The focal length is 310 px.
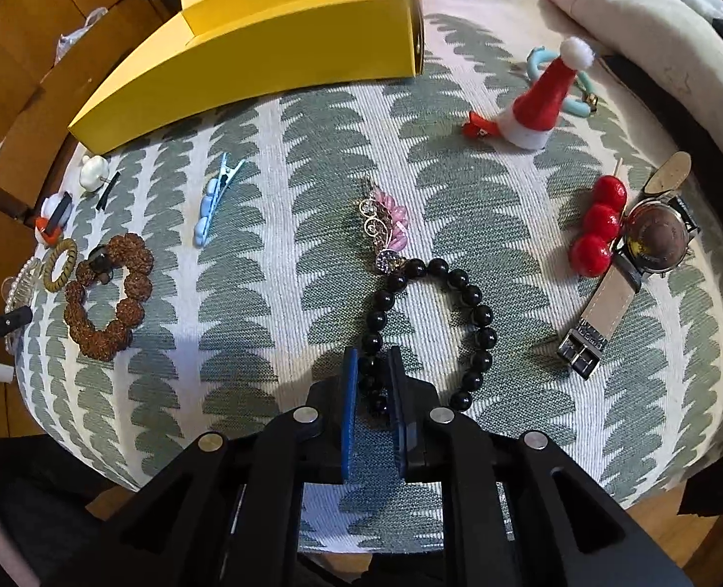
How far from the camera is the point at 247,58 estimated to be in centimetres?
13.8

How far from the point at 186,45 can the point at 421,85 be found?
1.177 feet

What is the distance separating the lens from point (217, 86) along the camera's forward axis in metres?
0.157

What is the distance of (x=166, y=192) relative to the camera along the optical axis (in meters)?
0.185

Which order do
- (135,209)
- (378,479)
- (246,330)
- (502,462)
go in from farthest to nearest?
(135,209), (246,330), (378,479), (502,462)

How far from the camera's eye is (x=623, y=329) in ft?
0.349

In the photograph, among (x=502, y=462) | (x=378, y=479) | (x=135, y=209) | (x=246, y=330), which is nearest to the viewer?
(x=502, y=462)

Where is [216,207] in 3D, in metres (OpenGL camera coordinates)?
(-0.086, 0.050, -0.163)

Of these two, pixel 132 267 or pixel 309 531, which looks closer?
pixel 309 531

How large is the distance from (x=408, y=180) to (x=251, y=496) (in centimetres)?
14.2

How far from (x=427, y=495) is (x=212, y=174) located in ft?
0.716

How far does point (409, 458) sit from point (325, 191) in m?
0.128

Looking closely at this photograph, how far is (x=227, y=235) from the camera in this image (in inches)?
6.31

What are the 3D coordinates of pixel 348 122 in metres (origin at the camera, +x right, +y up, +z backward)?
(-0.008, 0.095, -0.154)

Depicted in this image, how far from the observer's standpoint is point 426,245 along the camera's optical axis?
0.446 feet

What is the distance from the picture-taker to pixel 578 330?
0.353 ft

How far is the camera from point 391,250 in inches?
5.35

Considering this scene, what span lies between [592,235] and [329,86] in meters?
0.169

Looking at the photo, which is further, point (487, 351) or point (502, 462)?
point (487, 351)

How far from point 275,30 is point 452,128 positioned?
116 millimetres

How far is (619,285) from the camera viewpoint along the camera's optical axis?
0.358 feet

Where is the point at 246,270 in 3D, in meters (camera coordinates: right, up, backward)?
(-0.059, 0.012, -0.152)

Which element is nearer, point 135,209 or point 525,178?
point 525,178
